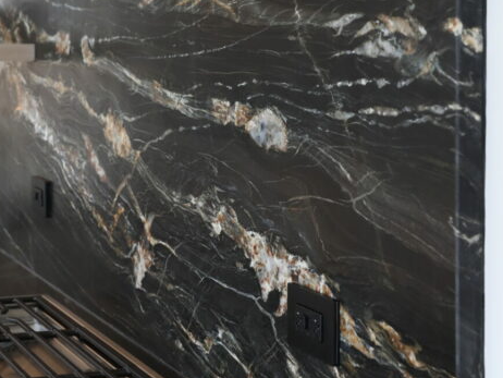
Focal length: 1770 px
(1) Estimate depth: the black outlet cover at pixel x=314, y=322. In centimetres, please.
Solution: 252.8cm.
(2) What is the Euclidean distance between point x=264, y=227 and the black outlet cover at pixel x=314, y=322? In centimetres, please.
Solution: 19.2cm.
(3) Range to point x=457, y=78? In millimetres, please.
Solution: 2294mm.
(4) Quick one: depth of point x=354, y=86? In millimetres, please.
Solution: 2446mm.
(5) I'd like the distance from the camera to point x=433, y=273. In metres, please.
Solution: 2.321m.
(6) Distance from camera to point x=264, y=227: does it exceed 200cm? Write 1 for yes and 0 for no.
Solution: 1
